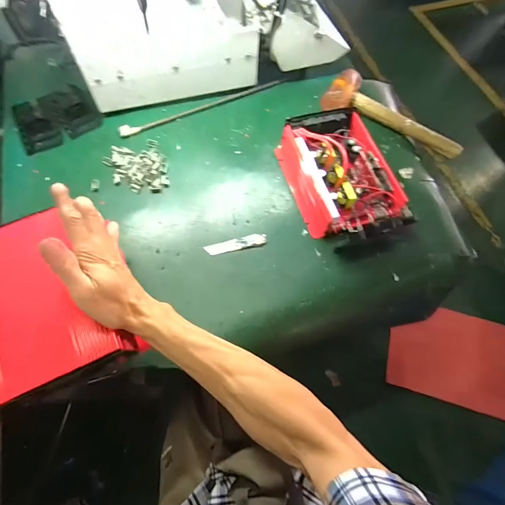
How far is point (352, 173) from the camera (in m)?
0.53
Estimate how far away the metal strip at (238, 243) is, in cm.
52.4
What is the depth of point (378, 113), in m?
0.61
